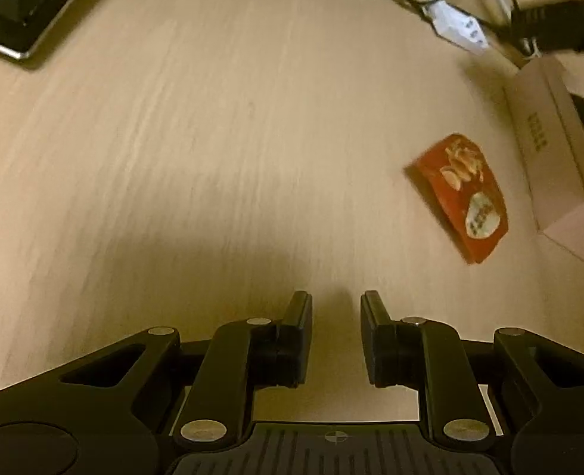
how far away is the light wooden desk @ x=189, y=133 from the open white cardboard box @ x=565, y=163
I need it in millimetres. Around 286 millimeters
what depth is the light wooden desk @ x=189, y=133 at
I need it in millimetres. Around 190 millimeters
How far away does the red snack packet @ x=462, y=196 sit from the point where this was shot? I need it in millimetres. Around 248 millimeters
